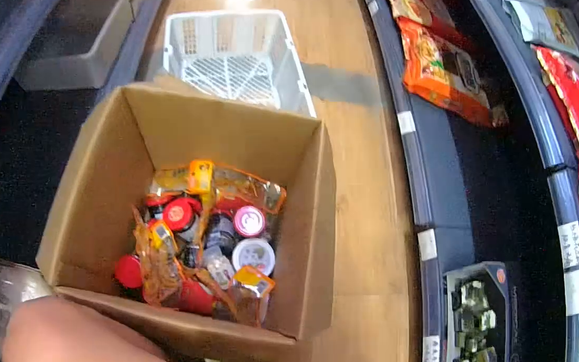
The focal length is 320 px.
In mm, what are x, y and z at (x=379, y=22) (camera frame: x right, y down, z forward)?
(333, -575, 1036)

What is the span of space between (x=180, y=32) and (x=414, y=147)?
747 mm

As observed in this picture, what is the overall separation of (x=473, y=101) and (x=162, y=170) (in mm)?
907

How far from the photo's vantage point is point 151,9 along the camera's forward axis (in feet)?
2.717

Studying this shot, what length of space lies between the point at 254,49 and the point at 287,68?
0.649ft

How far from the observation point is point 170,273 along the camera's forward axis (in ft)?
1.725

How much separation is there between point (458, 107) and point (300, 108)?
480mm

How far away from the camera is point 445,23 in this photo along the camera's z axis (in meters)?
0.980

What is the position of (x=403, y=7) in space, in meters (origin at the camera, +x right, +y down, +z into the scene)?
(0.414, -0.624, 0.986)

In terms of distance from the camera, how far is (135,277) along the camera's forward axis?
0.515 metres

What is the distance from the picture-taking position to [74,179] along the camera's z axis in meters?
0.385

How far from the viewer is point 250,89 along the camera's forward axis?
93.4cm

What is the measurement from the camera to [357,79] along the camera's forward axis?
3.469ft

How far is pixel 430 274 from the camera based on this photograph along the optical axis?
691mm

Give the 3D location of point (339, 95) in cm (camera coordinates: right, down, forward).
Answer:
(16.3, -27.7, 101.3)

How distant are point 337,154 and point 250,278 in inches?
19.40

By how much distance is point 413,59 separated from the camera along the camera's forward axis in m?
0.876

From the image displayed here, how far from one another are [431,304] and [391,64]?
71.0 centimetres
